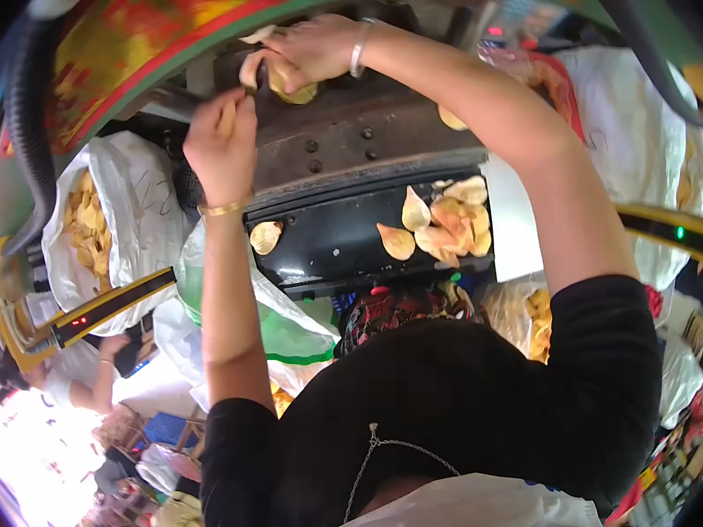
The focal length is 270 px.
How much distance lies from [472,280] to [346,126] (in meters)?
0.735

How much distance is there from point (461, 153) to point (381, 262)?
26.4cm

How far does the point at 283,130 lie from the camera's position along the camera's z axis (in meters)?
0.330

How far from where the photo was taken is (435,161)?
1.345ft

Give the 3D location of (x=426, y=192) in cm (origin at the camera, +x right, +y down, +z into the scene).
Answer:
(14.6, -13.8, 50.0)

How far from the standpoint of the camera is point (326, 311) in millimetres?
748

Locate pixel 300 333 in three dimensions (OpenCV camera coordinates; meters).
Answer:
(-0.143, 0.196, 0.734)

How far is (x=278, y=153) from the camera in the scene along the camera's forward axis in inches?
14.90

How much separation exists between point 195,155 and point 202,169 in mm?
15

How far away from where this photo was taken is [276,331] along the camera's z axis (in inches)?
27.09

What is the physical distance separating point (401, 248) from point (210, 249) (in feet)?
1.179

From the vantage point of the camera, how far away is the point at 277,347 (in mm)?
658

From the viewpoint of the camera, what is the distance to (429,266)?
53.5cm

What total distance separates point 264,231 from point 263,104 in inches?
12.00

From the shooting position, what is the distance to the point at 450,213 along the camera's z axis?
18.46 inches

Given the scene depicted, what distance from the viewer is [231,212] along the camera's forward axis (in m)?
0.256

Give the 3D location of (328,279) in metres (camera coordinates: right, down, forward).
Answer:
(-0.048, 0.033, 0.570)
